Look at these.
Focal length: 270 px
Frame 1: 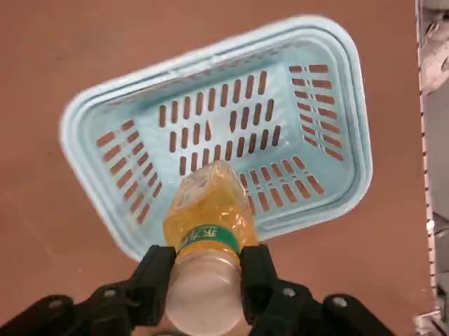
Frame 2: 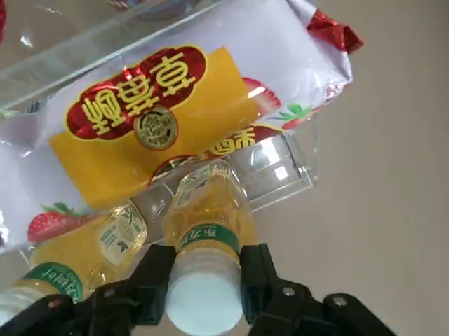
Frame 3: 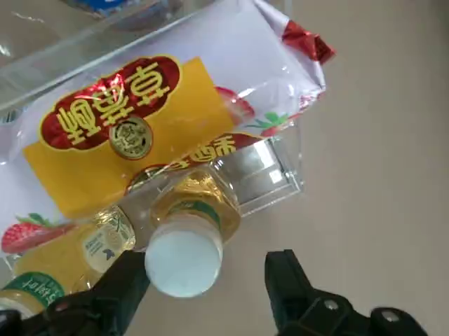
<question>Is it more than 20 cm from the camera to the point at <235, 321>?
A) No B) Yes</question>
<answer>B)</answer>
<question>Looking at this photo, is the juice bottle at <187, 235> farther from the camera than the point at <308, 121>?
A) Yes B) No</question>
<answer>B)</answer>
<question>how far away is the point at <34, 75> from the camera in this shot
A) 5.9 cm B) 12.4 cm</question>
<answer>B)</answer>
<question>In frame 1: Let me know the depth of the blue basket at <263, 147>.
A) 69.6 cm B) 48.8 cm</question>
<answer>B)</answer>
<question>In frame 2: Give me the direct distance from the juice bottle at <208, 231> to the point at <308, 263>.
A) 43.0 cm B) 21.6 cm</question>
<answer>B)</answer>
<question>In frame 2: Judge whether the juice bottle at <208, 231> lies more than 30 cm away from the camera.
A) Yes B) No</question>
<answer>B)</answer>
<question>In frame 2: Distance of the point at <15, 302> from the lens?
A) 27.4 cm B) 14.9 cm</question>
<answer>B)</answer>
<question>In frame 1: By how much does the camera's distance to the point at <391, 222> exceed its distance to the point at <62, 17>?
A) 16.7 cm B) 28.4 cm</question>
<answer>A)</answer>
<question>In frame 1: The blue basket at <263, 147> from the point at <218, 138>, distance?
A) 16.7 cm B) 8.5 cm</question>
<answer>B)</answer>
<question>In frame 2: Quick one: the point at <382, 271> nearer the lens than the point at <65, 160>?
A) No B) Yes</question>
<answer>A)</answer>
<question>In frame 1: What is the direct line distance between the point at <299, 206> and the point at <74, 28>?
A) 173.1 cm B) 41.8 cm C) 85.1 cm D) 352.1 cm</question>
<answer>B)</answer>
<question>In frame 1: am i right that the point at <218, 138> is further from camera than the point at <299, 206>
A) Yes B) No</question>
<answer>A)</answer>
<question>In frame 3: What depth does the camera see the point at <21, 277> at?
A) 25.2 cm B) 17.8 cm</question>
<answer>B)</answer>
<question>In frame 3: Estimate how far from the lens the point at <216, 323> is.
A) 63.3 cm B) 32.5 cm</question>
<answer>B)</answer>
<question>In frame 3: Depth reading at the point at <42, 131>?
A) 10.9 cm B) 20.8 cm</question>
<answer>A)</answer>
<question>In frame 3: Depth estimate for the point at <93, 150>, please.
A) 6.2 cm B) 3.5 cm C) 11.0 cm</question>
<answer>C)</answer>
